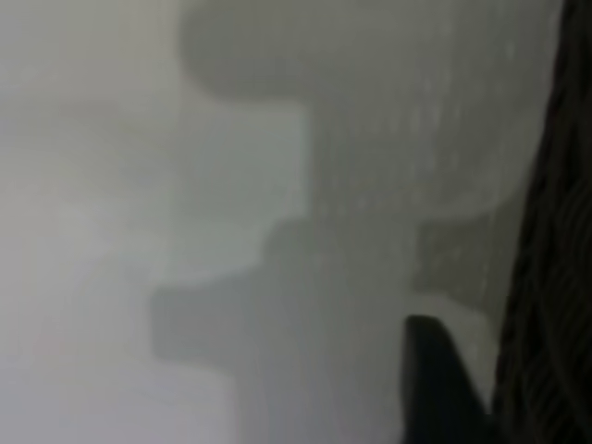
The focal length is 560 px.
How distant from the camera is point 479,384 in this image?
0.182 metres

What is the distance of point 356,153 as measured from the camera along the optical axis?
0.548 ft

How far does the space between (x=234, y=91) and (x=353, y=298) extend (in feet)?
0.237

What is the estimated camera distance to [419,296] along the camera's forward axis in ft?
0.578

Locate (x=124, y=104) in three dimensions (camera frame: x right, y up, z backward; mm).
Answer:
(-51, 36, -165)

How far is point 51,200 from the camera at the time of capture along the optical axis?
171 mm

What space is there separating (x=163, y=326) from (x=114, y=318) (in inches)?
0.61

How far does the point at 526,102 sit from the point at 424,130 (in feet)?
0.097

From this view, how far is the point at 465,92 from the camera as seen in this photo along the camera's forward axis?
16.3 cm

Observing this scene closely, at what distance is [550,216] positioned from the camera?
0.166 m

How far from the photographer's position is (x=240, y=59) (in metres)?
0.162

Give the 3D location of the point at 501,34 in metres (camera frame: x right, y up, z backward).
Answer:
(0.055, 0.054, -0.159)

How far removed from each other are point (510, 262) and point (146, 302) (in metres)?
0.113

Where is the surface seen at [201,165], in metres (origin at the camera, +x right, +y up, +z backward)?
(-0.030, 0.019, -0.168)

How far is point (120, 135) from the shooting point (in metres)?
0.167

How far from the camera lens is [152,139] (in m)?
0.167

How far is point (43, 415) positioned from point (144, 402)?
0.111 ft

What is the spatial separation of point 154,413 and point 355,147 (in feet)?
0.353
